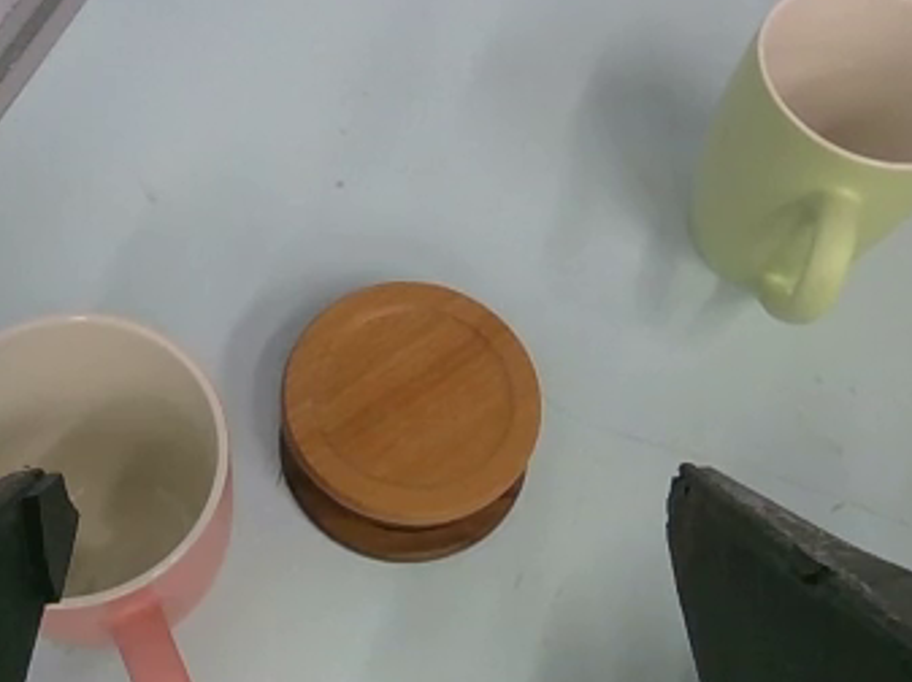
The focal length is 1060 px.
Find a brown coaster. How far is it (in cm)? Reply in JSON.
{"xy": [412, 401], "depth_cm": 36.4}
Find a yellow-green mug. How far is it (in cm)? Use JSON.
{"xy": [859, 98], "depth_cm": 39.1}
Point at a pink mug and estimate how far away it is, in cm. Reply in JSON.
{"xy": [82, 396], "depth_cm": 31.4}
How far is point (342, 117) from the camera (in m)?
0.45
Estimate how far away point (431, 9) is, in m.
0.48
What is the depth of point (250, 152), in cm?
44.3
